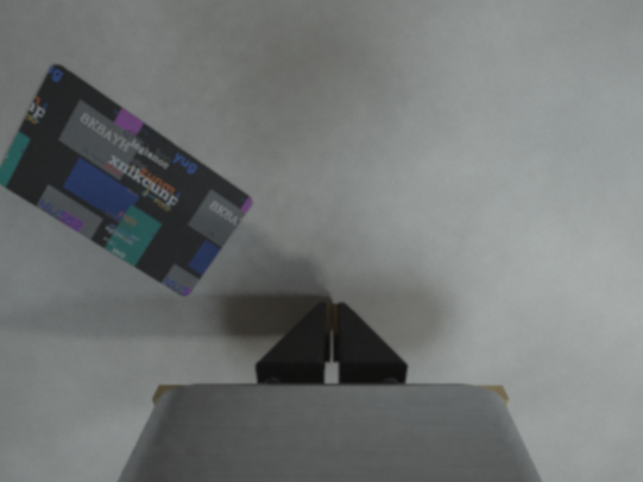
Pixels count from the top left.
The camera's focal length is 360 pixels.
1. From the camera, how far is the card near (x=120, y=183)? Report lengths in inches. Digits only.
5.6
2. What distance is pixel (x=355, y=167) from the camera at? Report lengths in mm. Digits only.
140
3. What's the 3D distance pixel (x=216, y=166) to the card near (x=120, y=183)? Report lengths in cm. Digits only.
3.8
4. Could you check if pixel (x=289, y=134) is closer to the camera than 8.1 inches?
Yes.
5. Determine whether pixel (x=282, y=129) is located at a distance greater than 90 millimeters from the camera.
Yes.
